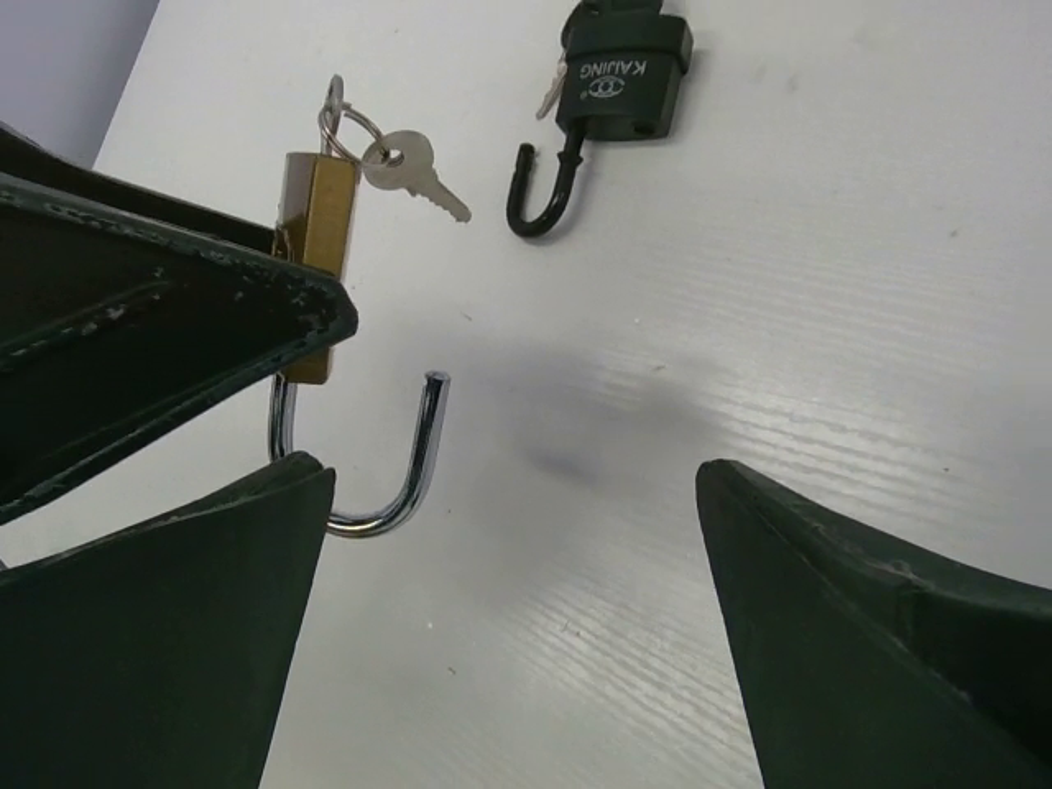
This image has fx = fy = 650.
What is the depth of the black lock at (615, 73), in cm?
30.5
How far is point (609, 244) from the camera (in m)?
0.301
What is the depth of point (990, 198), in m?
0.225
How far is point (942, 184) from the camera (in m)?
0.234
